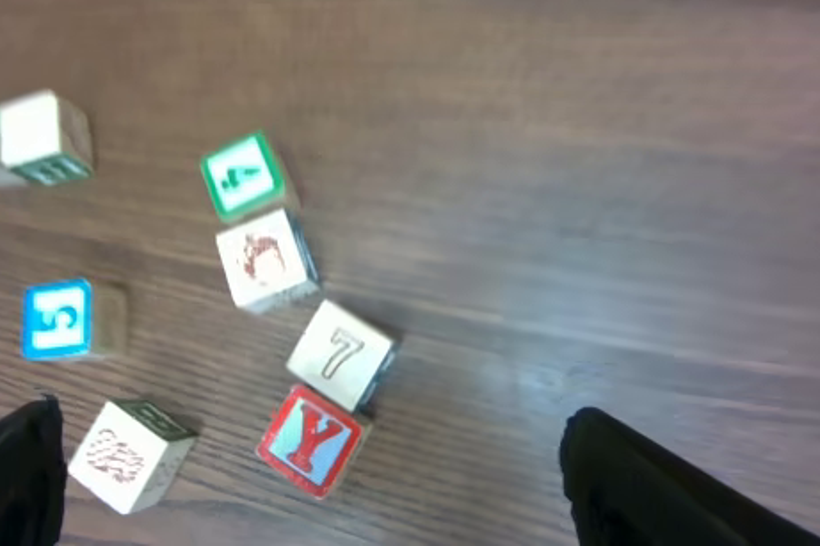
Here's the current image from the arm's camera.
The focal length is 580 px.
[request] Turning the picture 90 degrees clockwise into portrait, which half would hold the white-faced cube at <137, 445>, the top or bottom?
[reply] top
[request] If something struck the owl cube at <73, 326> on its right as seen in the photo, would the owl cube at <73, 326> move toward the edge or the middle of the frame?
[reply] the edge
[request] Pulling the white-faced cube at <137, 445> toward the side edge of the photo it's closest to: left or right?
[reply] left
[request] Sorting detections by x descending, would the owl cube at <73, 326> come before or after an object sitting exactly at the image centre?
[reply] after
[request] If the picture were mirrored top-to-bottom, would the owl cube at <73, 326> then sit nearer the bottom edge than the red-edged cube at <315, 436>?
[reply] yes
